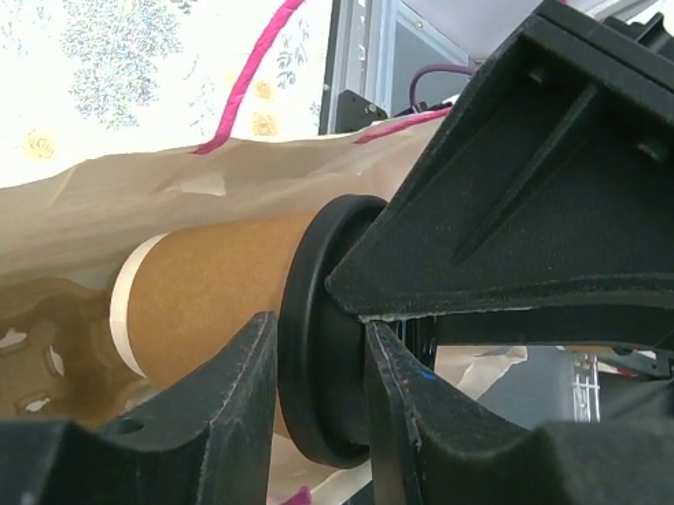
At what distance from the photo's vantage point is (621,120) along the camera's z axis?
4.47 inches

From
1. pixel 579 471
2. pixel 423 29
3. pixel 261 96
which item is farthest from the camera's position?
pixel 423 29

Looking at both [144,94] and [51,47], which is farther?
[144,94]

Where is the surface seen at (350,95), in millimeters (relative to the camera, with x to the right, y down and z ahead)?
(15, -176, 607)

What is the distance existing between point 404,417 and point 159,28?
0.478 meters

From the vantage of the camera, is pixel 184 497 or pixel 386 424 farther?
pixel 386 424

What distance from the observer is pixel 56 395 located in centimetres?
34.9

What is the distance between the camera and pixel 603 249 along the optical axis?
0.375 ft

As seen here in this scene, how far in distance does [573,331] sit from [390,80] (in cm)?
54.2

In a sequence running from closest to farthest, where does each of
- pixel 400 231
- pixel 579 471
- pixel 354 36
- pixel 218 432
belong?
1. pixel 579 471
2. pixel 218 432
3. pixel 400 231
4. pixel 354 36

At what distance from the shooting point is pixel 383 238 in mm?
141

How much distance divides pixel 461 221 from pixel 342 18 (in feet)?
1.866

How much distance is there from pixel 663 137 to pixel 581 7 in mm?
713

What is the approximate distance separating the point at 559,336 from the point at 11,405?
1.074 ft

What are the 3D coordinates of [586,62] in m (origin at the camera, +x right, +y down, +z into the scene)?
(0.051, -0.039, 0.111)

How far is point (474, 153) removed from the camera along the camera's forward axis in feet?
0.436

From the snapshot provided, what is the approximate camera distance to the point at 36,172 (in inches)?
14.87

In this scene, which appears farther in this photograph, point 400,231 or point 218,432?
point 400,231

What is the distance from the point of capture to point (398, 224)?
139 mm

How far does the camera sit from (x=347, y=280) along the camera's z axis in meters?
0.145

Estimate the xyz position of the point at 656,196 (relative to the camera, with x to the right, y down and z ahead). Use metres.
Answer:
(0.065, -0.011, 0.110)

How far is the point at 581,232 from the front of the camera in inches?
4.62

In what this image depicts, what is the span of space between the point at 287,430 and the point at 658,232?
0.347 feet
